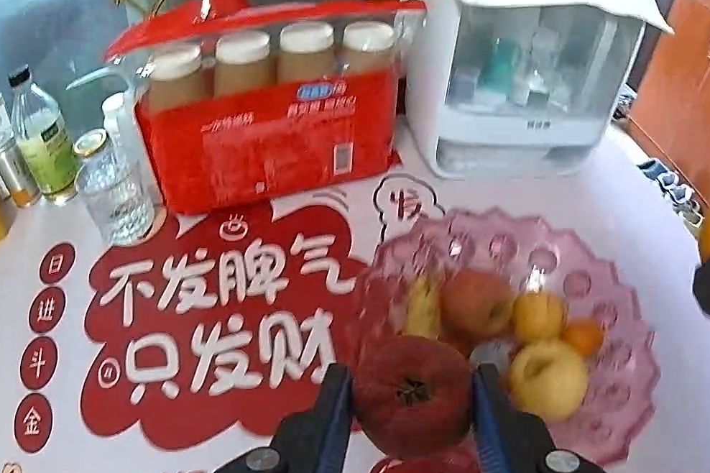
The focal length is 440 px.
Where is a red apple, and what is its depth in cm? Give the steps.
Pixel: (409, 384)
Edges: (412, 336), (412, 456)
Apparent size = 456 - 336 = 120 px
Physical size ~ 3.1 cm
Distance = focal length * physical size / apparent size = 440 * 3.1 / 120 = 11.4 cm
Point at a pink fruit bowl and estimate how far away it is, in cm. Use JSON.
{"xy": [533, 254], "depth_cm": 43.9}
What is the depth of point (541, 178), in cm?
59.0
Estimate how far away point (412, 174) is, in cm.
56.2
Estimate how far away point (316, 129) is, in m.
0.451
